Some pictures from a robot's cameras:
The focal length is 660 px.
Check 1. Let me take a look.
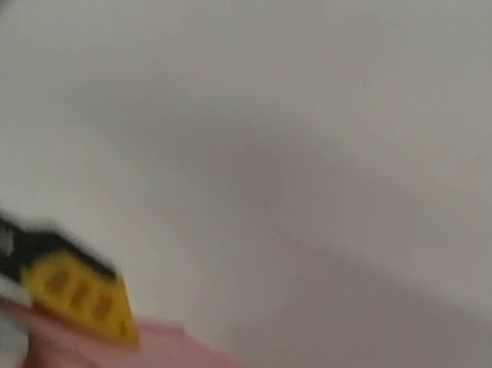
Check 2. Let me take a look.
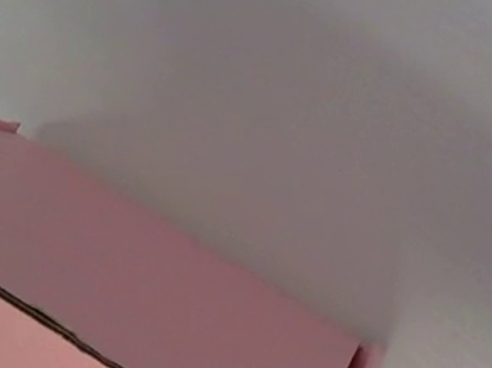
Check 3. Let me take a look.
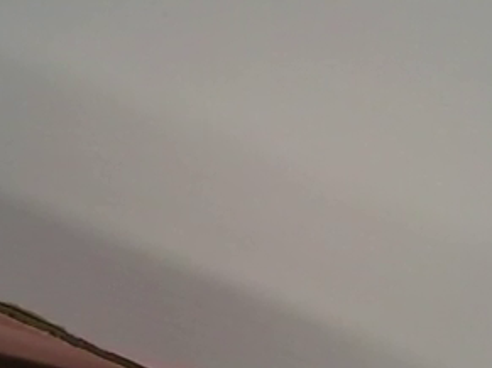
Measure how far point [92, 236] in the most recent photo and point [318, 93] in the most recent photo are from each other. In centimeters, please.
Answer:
~12.3 centimeters
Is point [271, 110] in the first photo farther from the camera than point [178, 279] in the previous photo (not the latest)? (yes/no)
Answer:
Yes
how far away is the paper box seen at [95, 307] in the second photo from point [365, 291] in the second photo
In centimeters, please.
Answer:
~12.0 centimeters
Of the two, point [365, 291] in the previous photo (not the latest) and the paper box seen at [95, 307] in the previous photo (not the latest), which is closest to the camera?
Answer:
The paper box seen at [95, 307] in the previous photo (not the latest)
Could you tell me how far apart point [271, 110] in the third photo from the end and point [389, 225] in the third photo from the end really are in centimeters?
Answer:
~13.7 centimeters
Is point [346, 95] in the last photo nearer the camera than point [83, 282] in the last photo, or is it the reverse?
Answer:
Point [83, 282] in the last photo
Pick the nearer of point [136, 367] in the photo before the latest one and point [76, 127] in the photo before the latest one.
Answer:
Point [136, 367] in the photo before the latest one
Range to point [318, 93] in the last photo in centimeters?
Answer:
~30.1 centimeters
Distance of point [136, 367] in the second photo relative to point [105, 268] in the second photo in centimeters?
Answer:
~4.5 centimeters
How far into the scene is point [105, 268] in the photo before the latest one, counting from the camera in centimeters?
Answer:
~14.1 centimeters
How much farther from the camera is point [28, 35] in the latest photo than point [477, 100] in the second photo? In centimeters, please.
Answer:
7.6 centimeters
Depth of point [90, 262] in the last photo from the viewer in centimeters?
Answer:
~23.2 centimeters
